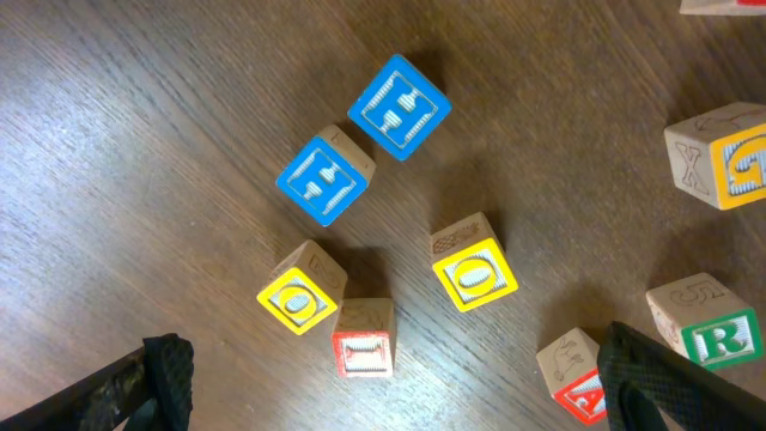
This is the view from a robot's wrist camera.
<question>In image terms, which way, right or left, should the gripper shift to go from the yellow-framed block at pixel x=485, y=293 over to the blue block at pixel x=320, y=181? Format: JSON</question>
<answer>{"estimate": "left"}</answer>
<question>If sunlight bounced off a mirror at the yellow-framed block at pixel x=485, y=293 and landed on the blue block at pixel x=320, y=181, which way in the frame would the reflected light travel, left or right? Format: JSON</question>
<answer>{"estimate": "left"}</answer>
